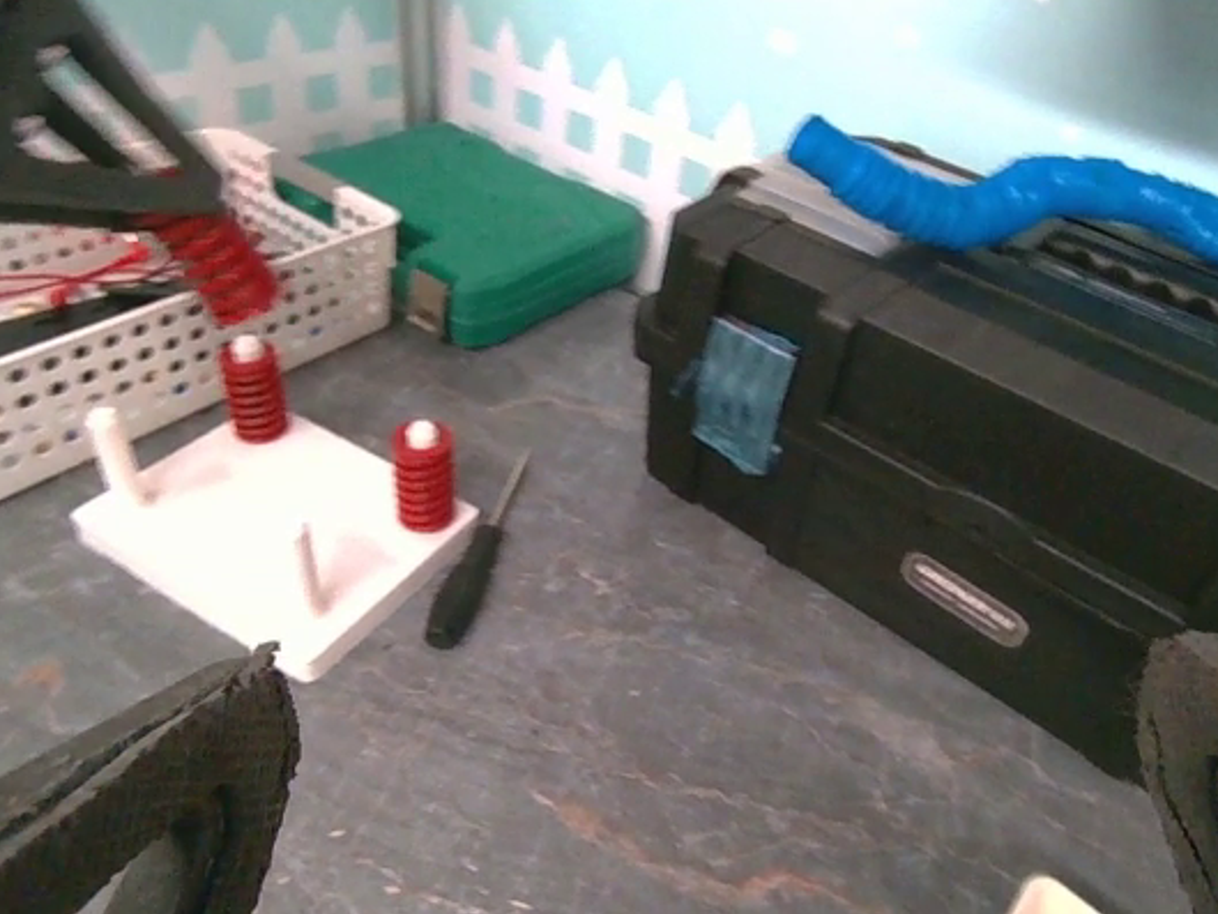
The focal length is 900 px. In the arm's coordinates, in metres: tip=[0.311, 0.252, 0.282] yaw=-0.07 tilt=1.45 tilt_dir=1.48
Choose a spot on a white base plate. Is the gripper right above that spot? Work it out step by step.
White base plate: pixel (231, 526)
Going straight down, the gripper lands: below the image
Offset right in the image: about -0.197 m
Offset up in the image: about 0.261 m
Image right, in the arm's axes = (cos(yaw), sin(yaw)) = (cos(-0.07), sin(-0.07)) = (0.998, -0.070)
Image up, in the arm's axes = (-sin(yaw), cos(yaw)) = (0.070, 0.998)
Move = offset right * image right + offset up * image up = -0.197 * (0.998, -0.070) + 0.261 * (0.070, 0.998) = (-0.178, 0.274) m
New position = tip + move = (0.311, 0.252) + (-0.178, 0.274) = (0.133, 0.526) m
Length of the move = sqrt((-0.178)^2 + 0.274^2) = 0.327 m
Lined up (within 0.02 m)? 0.327 >= 0.02, so no
